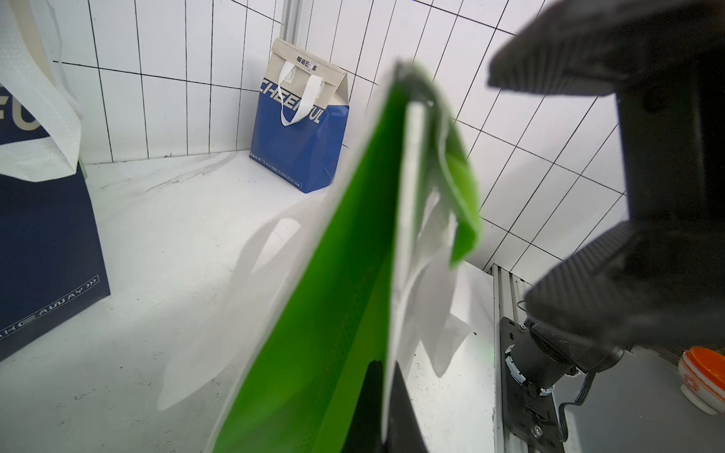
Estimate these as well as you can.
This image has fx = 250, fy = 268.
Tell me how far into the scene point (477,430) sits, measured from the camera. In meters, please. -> Close to 0.287m.
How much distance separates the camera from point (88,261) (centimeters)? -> Point (88,261) sits about 22.4cm away.
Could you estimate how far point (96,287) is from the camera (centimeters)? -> It's about 23.9cm away.
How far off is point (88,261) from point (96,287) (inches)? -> Estimated: 1.2in.
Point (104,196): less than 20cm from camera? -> no
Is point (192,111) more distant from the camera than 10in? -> yes
